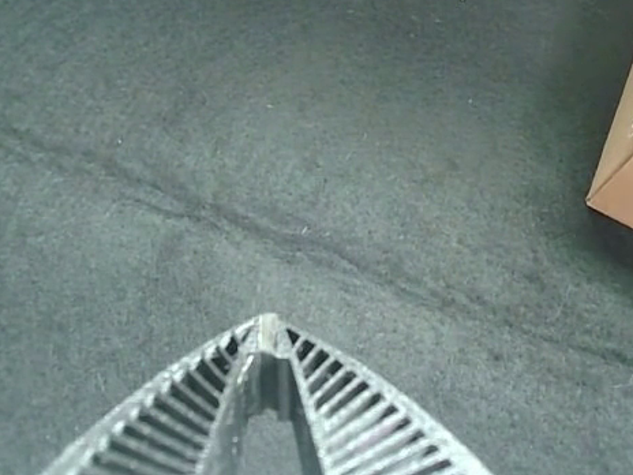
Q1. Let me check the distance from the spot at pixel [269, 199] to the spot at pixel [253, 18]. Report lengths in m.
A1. 0.084 m

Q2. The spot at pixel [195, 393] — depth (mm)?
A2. 101 mm

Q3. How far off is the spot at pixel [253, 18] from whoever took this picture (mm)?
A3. 239 mm

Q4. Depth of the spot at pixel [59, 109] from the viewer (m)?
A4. 0.204 m

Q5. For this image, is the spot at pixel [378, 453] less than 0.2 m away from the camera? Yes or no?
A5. yes

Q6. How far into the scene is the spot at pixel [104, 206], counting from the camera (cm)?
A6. 18.7 cm

